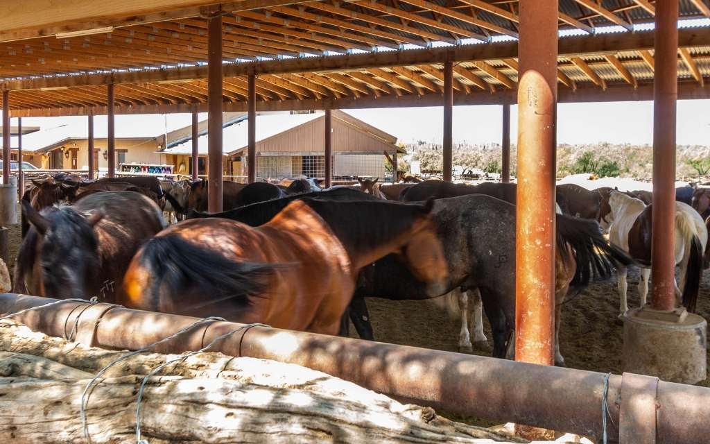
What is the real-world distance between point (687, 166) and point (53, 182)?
44794 millimetres

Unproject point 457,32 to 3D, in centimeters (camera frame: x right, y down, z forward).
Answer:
(172, -319, 1045)

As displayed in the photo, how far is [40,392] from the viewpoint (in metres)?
1.80

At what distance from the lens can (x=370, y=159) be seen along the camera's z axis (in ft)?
122

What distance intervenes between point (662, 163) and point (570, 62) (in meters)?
7.71

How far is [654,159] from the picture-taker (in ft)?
19.6

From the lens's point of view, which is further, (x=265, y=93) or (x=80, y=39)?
(x=265, y=93)

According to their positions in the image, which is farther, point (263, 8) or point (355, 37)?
point (355, 37)

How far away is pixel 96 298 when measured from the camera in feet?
8.62

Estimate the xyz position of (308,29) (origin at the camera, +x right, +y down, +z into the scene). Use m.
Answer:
(-0.78, -3.22, 10.36)

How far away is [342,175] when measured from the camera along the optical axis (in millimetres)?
36031

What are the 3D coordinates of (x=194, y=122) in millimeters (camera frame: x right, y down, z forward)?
(-5446, -3376, 21016)

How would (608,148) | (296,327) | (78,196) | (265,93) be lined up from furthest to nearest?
(608,148), (265,93), (78,196), (296,327)

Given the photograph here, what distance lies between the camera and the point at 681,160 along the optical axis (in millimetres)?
50125

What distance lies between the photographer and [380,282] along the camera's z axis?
565 centimetres

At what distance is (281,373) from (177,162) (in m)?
36.5

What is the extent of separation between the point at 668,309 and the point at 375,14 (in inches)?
261

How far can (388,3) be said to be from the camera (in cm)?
966

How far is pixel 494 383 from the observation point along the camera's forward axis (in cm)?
173

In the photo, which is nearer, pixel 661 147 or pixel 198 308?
pixel 198 308

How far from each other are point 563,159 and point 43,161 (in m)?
41.5

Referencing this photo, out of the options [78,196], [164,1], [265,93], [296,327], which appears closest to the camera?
[296,327]

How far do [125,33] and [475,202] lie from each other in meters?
8.00
